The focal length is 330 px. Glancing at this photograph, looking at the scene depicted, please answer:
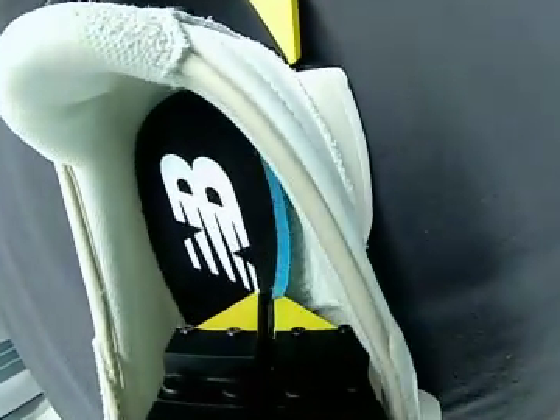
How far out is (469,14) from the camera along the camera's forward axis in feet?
0.352

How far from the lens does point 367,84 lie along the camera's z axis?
5.05 inches

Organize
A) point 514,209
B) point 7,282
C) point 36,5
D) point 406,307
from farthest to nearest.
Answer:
point 7,282
point 36,5
point 406,307
point 514,209

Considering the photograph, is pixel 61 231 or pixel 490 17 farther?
pixel 61 231

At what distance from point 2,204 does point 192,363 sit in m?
0.299

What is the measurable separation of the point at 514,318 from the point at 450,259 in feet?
0.175

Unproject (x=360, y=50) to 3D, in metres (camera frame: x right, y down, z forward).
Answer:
(0.035, -0.068, 0.126)

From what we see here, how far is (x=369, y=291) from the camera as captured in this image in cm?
7.9

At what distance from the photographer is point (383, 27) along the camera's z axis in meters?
0.121

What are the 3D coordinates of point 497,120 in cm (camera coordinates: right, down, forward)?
(9.4, -3.6, 11.5)

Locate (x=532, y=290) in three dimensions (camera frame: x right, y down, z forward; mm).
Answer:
(124, 43, 122)

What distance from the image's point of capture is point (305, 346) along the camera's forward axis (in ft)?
0.287

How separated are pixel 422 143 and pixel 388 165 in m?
0.018

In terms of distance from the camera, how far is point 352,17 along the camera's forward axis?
0.123 m

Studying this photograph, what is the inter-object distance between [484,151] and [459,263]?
0.167 ft

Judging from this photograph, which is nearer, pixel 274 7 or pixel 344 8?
pixel 274 7

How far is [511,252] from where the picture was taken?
0.123 metres

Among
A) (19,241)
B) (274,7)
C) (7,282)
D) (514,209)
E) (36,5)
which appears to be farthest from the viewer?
(7,282)

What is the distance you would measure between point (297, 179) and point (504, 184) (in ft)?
0.347

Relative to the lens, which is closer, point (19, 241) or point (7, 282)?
point (19, 241)

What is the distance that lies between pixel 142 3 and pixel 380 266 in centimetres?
19.3

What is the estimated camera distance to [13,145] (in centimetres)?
21.4

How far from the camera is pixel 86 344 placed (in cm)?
22.6
